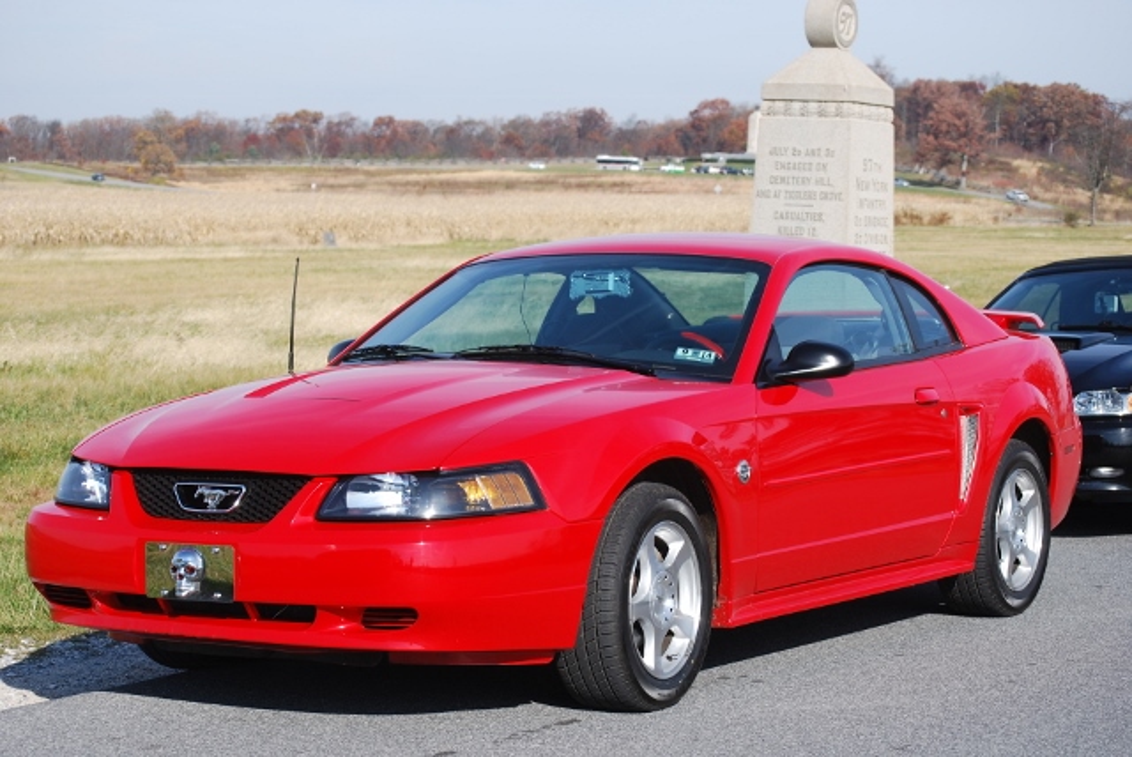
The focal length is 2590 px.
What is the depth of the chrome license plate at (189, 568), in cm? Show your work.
Edges: (145, 570), (234, 574)
Physical size ≈ 23.6 cm
Size in the image = √((234 - 145)² + (574 - 570)²) = 89 px
Distance = focal length × physical size / size in the image = 2590 × 23.6 / 89 = 686.8 cm
